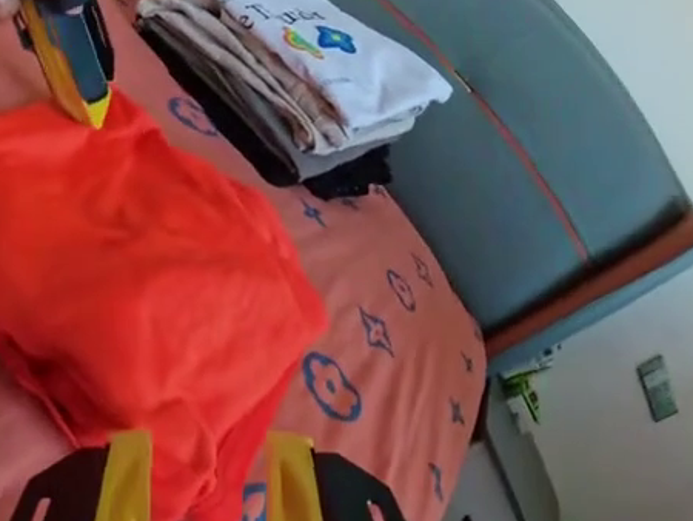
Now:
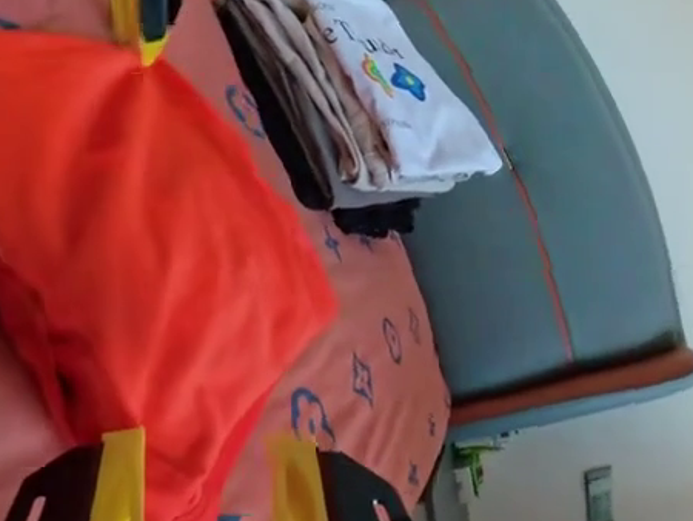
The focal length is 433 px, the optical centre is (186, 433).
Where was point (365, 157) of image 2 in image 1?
[316, 123]
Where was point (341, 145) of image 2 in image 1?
[290, 119]
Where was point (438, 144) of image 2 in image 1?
[382, 88]
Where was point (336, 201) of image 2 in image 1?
[302, 172]
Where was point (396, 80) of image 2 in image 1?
[323, 42]
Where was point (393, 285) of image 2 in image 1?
[388, 236]
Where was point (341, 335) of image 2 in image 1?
[342, 295]
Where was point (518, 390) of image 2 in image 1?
[545, 304]
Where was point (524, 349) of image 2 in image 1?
[538, 261]
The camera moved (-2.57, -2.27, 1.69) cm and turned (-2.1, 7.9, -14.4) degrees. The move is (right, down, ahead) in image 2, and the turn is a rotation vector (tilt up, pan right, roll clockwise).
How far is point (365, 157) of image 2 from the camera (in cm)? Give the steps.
Match in image 1: (316, 123)
Lens distortion: too large to triangulate
Depth by eye ≈ 42.6 cm
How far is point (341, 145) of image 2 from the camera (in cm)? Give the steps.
Match in image 1: (290, 119)
Lens distortion: too large to triangulate
Depth by eye ≈ 44.4 cm
